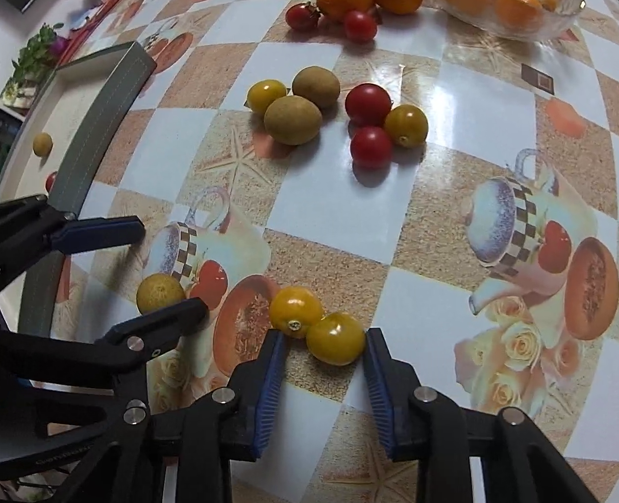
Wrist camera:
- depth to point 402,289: 126 mm
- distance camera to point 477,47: 141 mm
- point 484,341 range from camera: 112 mm
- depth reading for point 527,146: 123 mm
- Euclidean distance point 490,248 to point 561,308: 49 mm
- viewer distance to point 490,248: 119 mm
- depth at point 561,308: 104 mm
